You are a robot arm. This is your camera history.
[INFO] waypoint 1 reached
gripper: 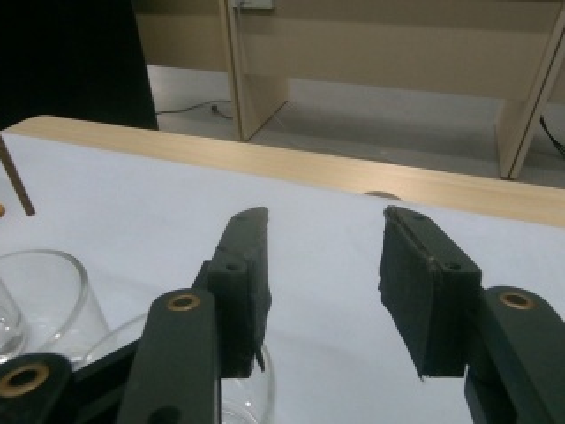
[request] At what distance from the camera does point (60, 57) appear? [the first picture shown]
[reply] 130.7 centimeters
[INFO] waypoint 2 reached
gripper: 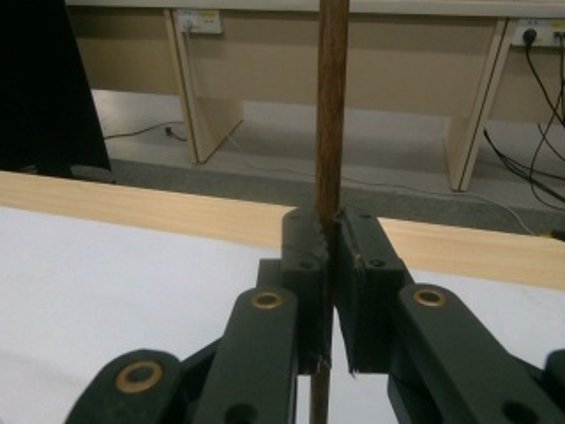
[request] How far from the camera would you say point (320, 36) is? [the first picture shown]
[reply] 149.1 centimeters
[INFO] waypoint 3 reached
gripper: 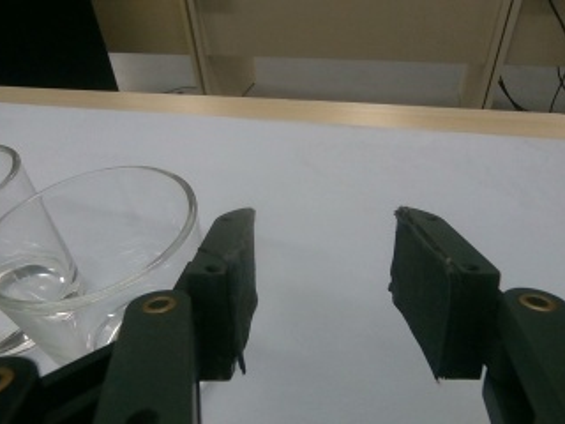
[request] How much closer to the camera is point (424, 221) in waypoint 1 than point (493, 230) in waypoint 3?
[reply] 14.8 centimeters
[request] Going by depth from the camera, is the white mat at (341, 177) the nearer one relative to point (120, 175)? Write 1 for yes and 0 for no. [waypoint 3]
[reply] 0
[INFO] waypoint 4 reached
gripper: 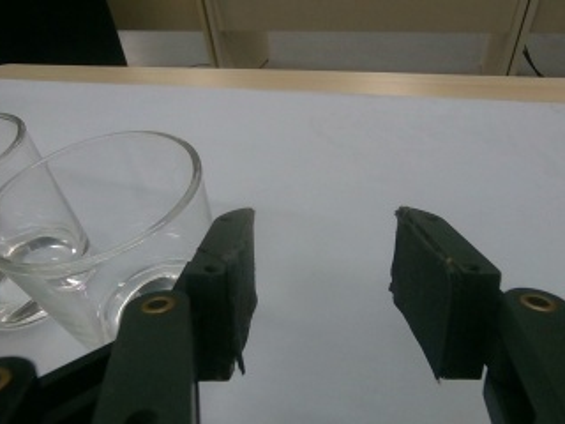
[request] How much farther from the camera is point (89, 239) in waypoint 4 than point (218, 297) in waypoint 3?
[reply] 9.8 centimeters
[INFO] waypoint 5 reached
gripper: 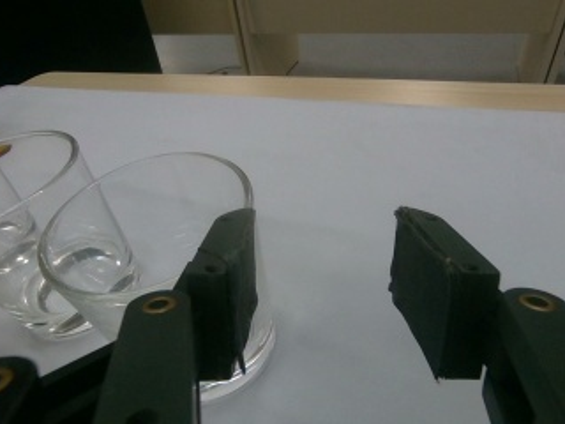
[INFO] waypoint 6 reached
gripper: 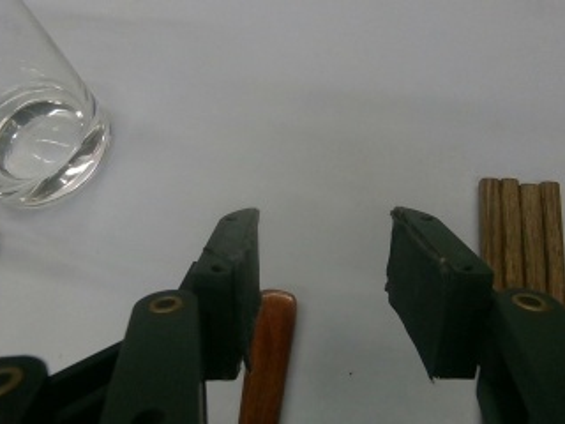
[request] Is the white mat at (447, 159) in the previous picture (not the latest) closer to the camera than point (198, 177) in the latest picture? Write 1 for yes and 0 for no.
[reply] 0
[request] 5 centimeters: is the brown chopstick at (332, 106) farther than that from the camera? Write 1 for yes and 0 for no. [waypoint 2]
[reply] 1
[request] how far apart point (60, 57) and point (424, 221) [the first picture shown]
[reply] 153.9 centimeters
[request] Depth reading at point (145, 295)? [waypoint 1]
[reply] 27.4 centimeters
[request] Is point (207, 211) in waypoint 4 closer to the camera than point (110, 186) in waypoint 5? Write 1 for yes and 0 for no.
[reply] 1
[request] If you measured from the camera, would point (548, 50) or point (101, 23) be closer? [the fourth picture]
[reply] Point (101, 23)
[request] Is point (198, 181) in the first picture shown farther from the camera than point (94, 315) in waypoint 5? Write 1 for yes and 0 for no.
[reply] 1
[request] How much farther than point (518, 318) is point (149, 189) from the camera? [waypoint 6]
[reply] 11.0 centimeters
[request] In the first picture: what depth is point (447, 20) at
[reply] 130.7 centimeters
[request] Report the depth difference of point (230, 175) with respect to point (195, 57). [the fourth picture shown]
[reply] -204.1 centimeters
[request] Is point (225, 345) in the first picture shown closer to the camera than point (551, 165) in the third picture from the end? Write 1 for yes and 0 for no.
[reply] 1
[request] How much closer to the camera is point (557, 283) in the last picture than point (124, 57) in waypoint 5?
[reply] 126.6 centimeters
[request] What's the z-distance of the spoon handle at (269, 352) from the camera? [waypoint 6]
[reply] 13.6 centimeters
